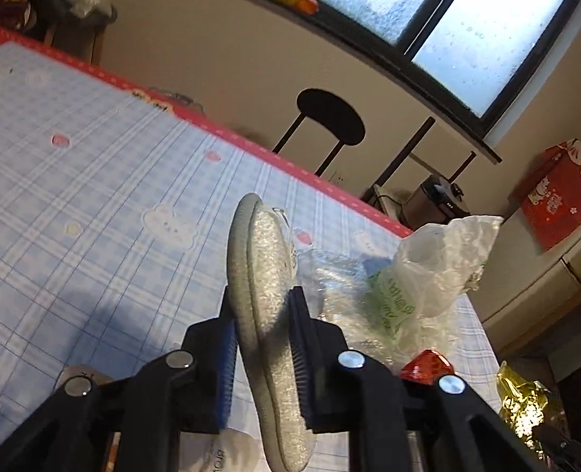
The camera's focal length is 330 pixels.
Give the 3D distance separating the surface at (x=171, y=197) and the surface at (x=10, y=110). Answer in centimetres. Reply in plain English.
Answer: Around 27.8 centimetres, point to point.
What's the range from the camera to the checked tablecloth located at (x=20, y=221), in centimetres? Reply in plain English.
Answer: Approximately 24.3 centimetres.
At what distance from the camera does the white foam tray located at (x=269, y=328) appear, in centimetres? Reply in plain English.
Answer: The depth is 11.0 centimetres.
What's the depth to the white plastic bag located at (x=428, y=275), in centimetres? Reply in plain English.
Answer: Its depth is about 35.2 centimetres.
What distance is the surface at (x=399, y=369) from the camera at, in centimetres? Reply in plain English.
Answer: Roughly 35.5 centimetres from the viewpoint.
